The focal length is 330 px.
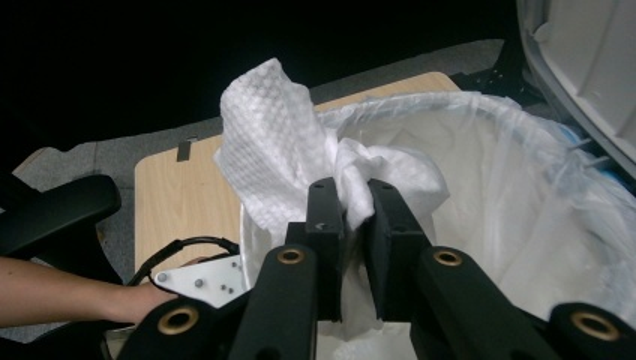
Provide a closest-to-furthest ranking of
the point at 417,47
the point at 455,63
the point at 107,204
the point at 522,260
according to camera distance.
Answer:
the point at 522,260 → the point at 107,204 → the point at 417,47 → the point at 455,63

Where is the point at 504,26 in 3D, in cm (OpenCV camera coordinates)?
(89.5, -73.6, 154.8)

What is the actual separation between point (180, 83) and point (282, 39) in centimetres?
40.5

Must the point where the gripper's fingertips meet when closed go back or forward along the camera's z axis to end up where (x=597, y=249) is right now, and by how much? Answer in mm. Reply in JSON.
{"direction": "forward", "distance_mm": 62}

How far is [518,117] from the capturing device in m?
0.223

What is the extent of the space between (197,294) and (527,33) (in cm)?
30.6

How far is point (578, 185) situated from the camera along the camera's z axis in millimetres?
185

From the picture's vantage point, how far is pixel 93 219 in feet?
1.514

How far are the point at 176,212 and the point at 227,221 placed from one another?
8.4 cm

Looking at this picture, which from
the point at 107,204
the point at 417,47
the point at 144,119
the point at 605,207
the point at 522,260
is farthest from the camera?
the point at 417,47

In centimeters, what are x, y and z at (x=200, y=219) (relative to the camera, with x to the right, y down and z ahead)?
(-17.3, 5.9, 47.9)

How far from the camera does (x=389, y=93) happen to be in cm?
61.6

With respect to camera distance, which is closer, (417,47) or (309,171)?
(309,171)

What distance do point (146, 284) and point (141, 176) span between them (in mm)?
251

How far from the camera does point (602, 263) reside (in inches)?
6.61

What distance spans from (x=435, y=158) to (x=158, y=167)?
45.4 cm

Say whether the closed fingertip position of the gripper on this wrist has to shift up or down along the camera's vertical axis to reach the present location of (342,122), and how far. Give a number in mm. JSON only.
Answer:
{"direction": "up", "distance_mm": 49}

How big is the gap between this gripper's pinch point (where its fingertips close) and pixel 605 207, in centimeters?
15.8

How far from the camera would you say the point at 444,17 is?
138.5 centimetres

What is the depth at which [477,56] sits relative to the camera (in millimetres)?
1621

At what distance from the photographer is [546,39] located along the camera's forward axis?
7.85 inches

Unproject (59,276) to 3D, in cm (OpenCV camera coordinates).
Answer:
(-28.1, 10.5, 35.1)

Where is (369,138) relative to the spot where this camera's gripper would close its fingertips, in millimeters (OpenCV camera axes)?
(32, -39, 146)

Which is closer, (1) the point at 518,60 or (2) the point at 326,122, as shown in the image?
(2) the point at 326,122

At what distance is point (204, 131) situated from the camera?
1.461 m

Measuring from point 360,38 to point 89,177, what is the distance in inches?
44.12
